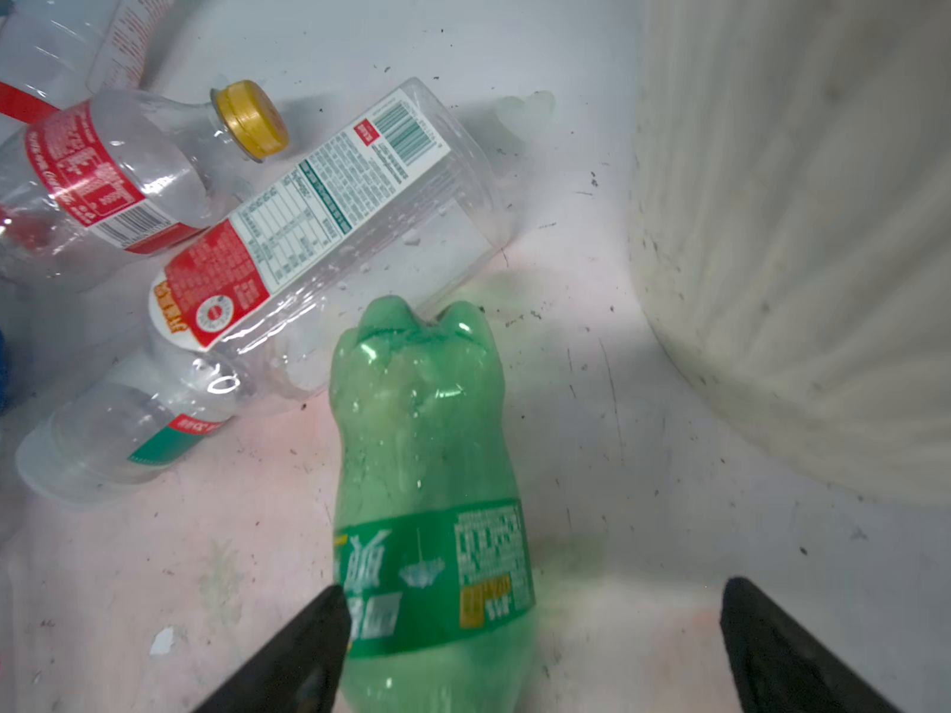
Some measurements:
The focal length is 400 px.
Q1. Of the green bottle and the red-and-white label at column 186, row 424, which is nearer to your fingertips?
A1. green bottle

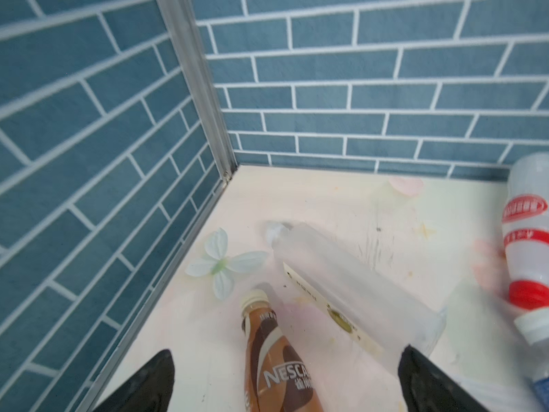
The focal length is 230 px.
Q2. Of the yellow cap and the white bottle at column 535, row 215, which is nearer to your fingertips?
A2. yellow cap

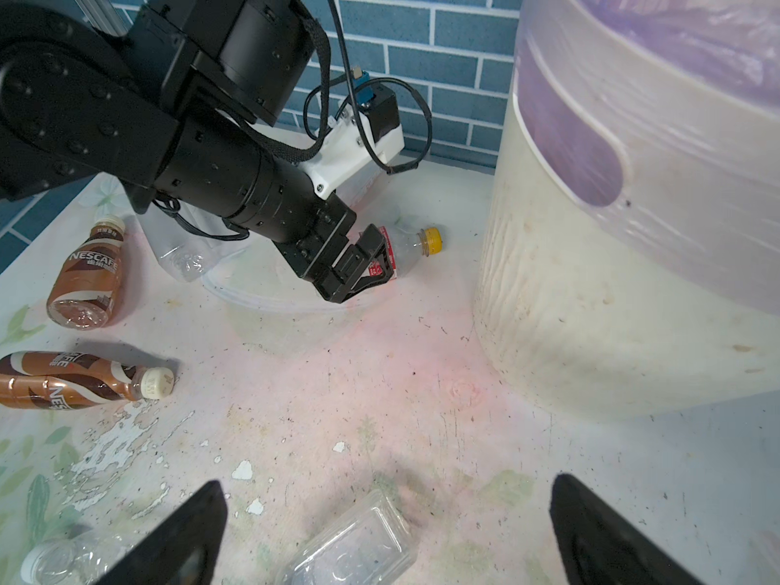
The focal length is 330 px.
Q3. Of the bottle at column 52, row 380 and the yellow cap at column 433, row 234, which is nearer to your fingertips?
A3. yellow cap

